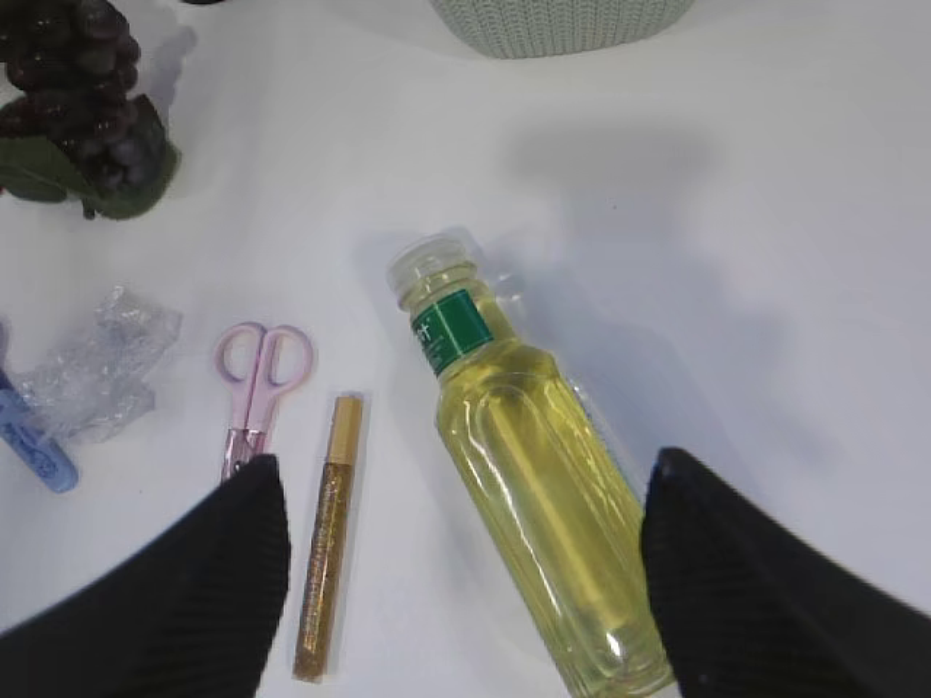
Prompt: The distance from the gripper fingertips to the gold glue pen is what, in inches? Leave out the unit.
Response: 9.4

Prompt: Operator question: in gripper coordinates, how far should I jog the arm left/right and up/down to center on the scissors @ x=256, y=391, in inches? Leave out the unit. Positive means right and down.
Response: (-4.0, 4.3)

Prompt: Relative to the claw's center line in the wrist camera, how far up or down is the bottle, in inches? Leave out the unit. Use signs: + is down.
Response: 4.3

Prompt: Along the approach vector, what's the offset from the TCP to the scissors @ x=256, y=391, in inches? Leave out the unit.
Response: 8.7

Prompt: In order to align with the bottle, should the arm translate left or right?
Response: right

